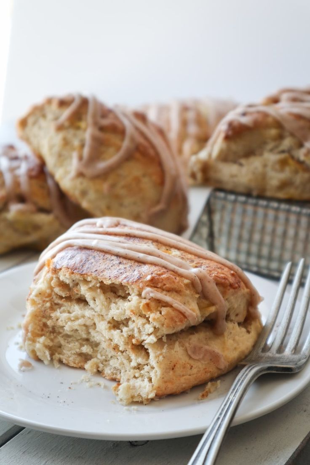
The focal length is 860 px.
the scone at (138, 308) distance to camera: 30.7 cm.
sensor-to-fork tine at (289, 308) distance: 34.1 cm.
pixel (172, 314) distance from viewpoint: 30.2 cm.
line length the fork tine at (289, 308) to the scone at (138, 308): 6.8 cm.
